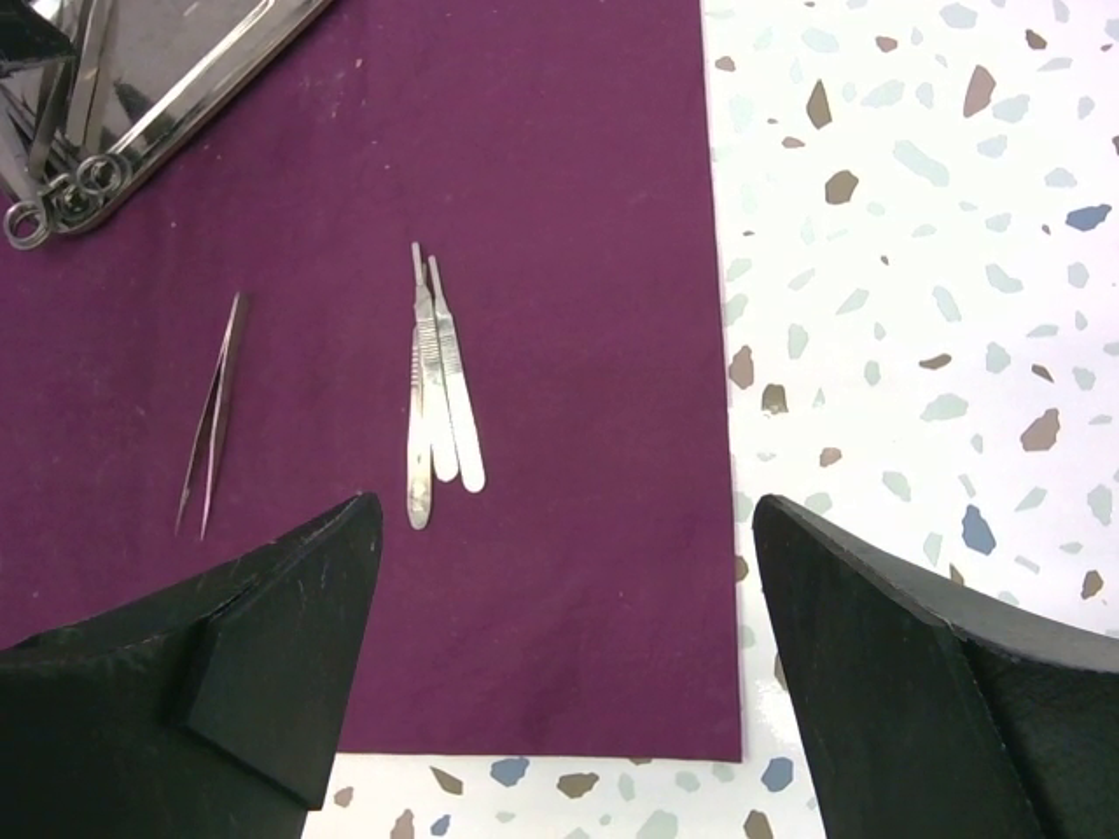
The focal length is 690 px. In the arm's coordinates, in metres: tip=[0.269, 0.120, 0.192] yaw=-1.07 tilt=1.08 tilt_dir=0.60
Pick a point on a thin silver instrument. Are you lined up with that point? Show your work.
Thin silver instrument: pixel (464, 429)
Where the gripper would land, going straight down: (639, 541)
Error right in the image ~ -0.085 m
Error up in the image ~ 0.055 m
Image right, in the arm's axes = (cos(yaw), sin(yaw)) = (cos(-1.07), sin(-1.07)) = (0.480, -0.877)
Image up, in the arm's axes = (-sin(yaw), cos(yaw)) = (0.877, 0.480)
Move = error right * image right + error up * image up = -0.085 * (0.480, -0.877) + 0.055 * (0.877, 0.480) = (0.007, 0.101) m
New position = tip + move = (0.269, 0.120) + (0.007, 0.101) = (0.276, 0.221) m
Length of the move = sqrt(0.007**2 + 0.101**2) = 0.101 m
Lined up (within 0.02 m)? 0.101 >= 0.02, so no
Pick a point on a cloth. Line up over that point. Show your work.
Cloth: pixel (527, 138)
Where the gripper would land, going straight down: (639, 541)
Error right in the image ~ -0.054 m
Error up in the image ~ 0.207 m
Image right, in the arm's axes = (cos(yaw), sin(yaw)) = (cos(-1.07), sin(-1.07)) = (0.480, -0.877)
Image up, in the arm's axes = (-sin(yaw), cos(yaw)) = (0.877, 0.480)
Move = error right * image right + error up * image up = -0.054 * (0.480, -0.877) + 0.207 * (0.877, 0.480) = (0.156, 0.147) m
New position = tip + move = (0.269, 0.120) + (0.156, 0.147) = (0.425, 0.267) m
Length of the move = sqrt(0.156**2 + 0.147**2) = 0.214 m
Lined up already (within 0.02 m)? 0.214 >= 0.02, so no
